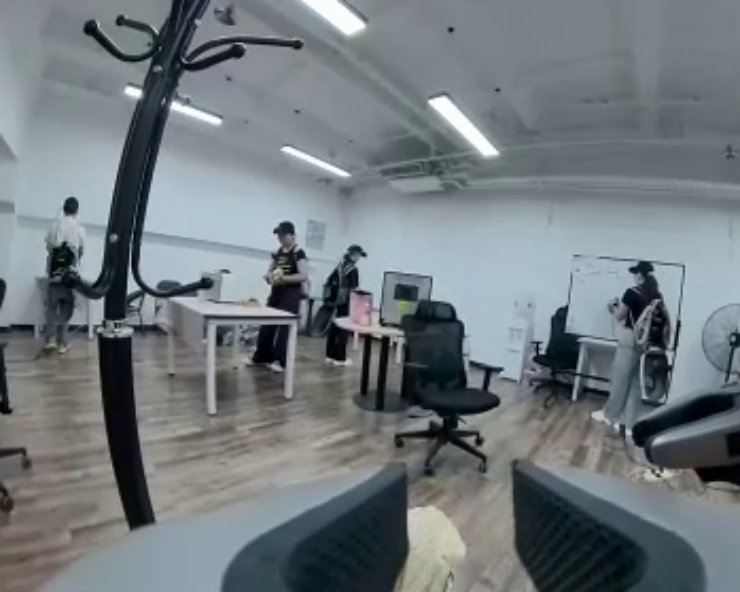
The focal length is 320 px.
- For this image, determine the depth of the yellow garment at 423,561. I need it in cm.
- approximately 63.2 cm
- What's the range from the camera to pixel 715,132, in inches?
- approximately 87.4 in
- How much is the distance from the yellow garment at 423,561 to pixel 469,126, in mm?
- approximately 3383 mm
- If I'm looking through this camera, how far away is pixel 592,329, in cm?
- approximately 273.6 cm
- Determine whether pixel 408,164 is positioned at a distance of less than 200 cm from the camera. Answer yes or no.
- no
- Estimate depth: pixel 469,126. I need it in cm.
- approximately 289.7 cm
